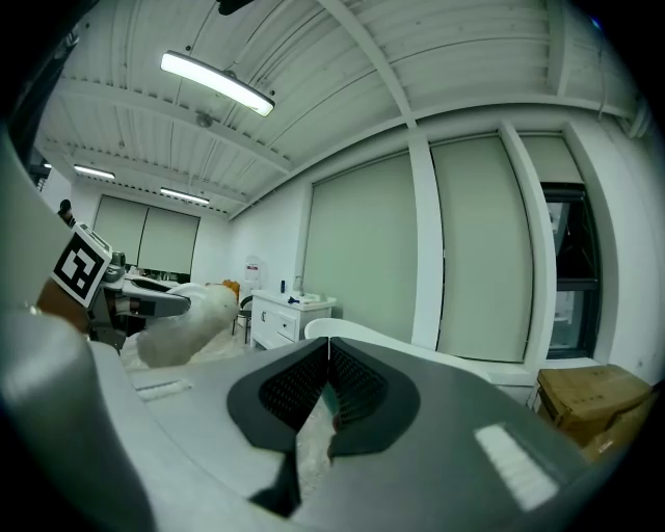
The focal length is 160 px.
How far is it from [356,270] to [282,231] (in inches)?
58.57

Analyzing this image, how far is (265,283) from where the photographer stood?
265.1 centimetres

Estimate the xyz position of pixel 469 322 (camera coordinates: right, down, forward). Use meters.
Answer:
(1.087, 0.463, 0.969)

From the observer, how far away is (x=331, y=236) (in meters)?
1.993

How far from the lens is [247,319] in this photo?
1.977 m

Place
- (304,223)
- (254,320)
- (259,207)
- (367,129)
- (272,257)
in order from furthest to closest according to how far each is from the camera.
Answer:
(259,207) > (272,257) > (304,223) > (254,320) > (367,129)

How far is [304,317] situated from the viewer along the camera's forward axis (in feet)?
4.407

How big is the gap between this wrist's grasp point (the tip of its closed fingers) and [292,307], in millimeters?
1324

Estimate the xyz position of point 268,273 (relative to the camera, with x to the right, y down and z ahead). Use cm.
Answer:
(-108.5, 16.9, 261.8)

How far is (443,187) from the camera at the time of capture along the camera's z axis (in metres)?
1.199

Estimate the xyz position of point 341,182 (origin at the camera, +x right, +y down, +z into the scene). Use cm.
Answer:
(13.6, -111.7, 201.2)

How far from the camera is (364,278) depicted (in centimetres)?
162.9

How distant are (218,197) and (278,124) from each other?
325.8 cm

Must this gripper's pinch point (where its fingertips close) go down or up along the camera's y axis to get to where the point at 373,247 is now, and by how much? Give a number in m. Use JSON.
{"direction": "up", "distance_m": 0.222}

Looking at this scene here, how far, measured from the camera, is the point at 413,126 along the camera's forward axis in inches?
47.28

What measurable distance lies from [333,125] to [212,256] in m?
5.041

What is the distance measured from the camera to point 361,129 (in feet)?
4.737

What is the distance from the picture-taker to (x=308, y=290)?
2.149 metres

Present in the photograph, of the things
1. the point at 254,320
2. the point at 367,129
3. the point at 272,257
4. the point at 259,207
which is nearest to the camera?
the point at 367,129

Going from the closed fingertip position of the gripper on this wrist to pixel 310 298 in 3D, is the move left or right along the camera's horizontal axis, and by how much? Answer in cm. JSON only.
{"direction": "left", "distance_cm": 23.5}

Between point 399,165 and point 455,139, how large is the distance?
66.1cm

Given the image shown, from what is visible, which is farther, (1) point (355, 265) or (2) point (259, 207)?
(2) point (259, 207)

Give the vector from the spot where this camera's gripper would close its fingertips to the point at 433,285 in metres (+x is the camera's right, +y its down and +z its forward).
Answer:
(0.795, 0.110, 0.979)

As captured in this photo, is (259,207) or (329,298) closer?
(329,298)

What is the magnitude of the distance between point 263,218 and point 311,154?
169.5cm

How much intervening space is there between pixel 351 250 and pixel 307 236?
32.57 inches

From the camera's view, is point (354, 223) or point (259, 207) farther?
point (259, 207)
